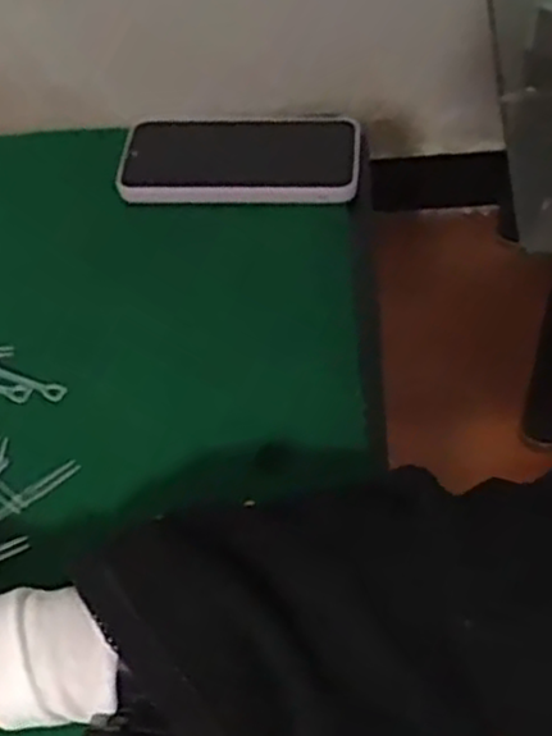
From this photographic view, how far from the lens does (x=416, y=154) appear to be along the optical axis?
1.629 meters

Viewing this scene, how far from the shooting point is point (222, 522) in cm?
37.0

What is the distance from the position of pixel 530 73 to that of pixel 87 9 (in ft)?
2.262

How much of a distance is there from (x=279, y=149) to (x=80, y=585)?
0.392m

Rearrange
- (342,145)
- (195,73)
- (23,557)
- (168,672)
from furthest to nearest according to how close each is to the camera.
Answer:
(195,73) > (342,145) > (23,557) > (168,672)

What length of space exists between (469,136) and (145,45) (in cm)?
54.3

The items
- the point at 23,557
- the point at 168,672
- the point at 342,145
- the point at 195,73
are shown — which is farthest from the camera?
the point at 195,73

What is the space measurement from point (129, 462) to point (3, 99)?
1303mm

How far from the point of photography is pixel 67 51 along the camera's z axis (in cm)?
161.6

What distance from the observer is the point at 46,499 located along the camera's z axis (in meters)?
0.483

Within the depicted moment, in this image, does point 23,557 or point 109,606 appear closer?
point 109,606

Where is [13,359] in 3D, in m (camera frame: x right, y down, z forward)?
(-0.152, -0.003, 0.549)

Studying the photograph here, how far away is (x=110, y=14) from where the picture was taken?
5.086 ft

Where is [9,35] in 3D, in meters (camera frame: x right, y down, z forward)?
(-0.418, -0.514, 1.578)

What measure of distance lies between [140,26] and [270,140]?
38.62 inches

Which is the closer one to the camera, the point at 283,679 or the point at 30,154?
the point at 283,679

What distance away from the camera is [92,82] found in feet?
5.428

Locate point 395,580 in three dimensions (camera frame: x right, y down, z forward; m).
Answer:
(0.047, 0.084, 0.352)

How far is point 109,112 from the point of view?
5.574 feet

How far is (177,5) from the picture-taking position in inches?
58.26

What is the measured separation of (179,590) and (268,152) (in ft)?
1.307

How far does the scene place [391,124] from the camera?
1570 mm

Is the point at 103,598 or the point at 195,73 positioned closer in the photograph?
the point at 103,598
